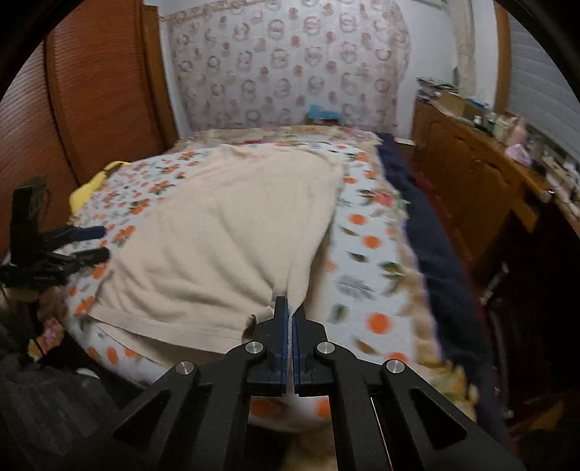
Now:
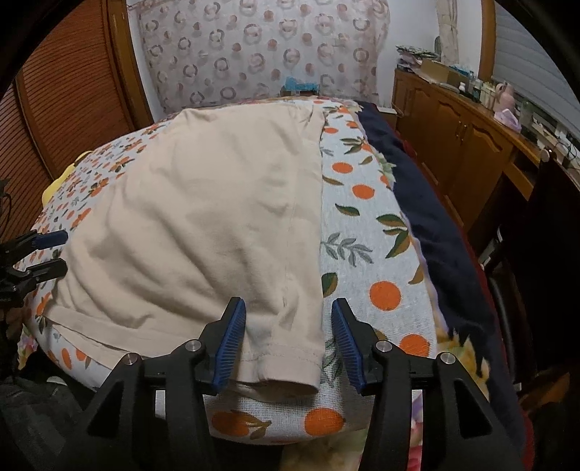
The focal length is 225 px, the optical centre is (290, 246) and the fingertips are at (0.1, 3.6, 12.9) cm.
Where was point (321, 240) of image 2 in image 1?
[334, 280]
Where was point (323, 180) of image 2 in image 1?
[339, 230]
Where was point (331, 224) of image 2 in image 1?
[343, 267]
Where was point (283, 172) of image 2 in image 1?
[307, 221]
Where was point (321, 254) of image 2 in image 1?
[334, 291]
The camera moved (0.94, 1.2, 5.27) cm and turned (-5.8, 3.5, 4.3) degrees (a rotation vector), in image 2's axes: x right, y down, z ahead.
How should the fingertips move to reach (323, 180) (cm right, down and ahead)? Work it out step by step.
Same point in image 1: (339, 230)
Lens distortion: too large to triangulate
Estimated depth: about 18.6 cm
Right of the camera: about 2.8 cm
Down from the camera: about -5.7 cm
From the fingertips = (right, down, depth) - fingertips = (2.8, -5.7, 18.6) - (0.1, 3.6, 12.9) = (2.7, -9.3, 5.7) cm
Between the fingers? no
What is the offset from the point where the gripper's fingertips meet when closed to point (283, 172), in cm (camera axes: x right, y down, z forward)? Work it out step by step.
Same point in image 1: (307, 221)
Lens distortion: too large to triangulate
Estimated depth: about 18.0 cm
Right of the camera: about -0.5 cm
Down from the camera: about -6.2 cm
From the fingertips = (right, down, depth) - fingertips = (-0.5, -6.2, 18.0) - (0.1, 3.6, 12.9) = (-0.6, -9.8, 5.1) cm
Between the fingers? no
